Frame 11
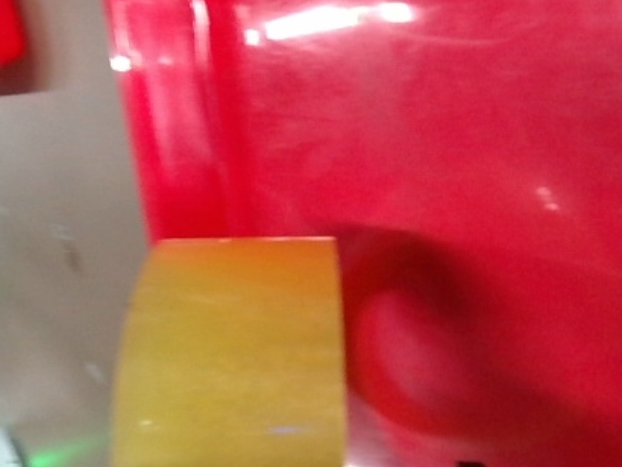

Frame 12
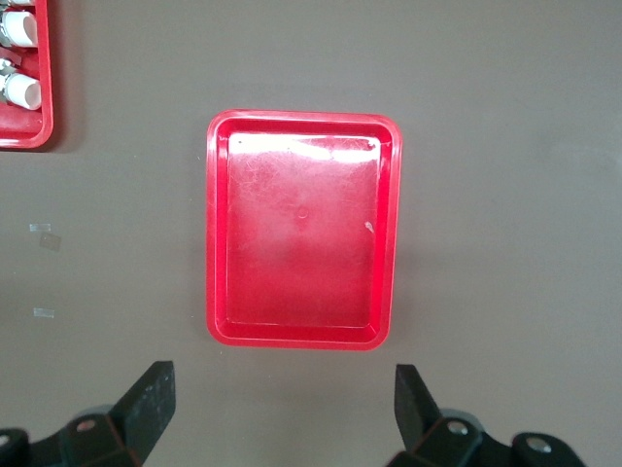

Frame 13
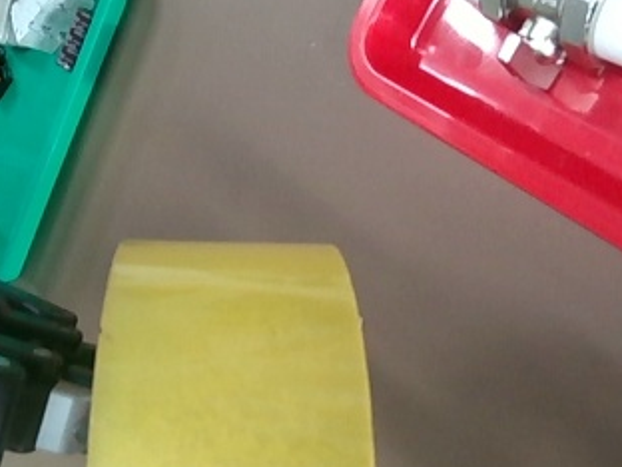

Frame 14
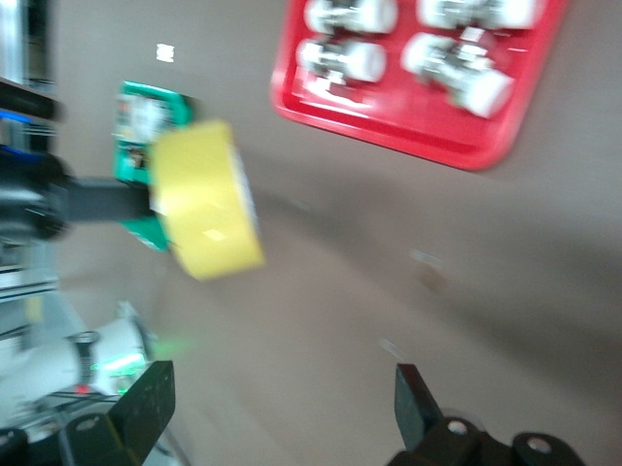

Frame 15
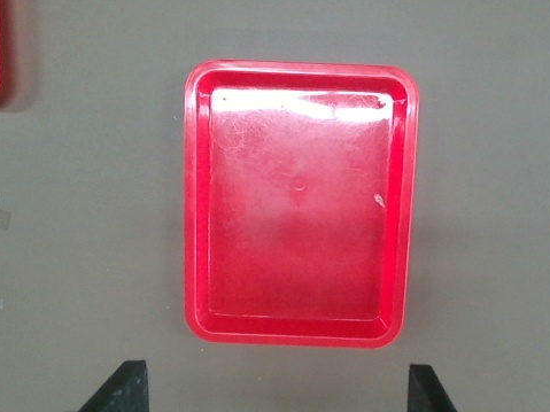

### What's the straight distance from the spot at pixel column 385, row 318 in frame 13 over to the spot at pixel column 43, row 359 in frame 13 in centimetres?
27.4 centimeters

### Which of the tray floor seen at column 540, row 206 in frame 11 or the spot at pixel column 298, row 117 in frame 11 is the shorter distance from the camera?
The tray floor seen at column 540, row 206 in frame 11

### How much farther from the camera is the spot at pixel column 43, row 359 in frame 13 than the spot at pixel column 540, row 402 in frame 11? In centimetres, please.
3.5 centimeters

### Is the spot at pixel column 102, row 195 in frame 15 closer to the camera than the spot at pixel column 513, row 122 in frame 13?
Nope

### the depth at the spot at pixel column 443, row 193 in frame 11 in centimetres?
16.7 centimeters

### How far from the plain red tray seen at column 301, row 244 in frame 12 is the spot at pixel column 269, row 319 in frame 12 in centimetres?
12.4 centimeters

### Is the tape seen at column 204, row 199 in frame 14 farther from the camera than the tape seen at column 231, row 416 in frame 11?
Yep

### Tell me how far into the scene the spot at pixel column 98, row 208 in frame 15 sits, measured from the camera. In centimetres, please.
57.0 centimeters

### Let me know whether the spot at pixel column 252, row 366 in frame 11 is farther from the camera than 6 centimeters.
Yep

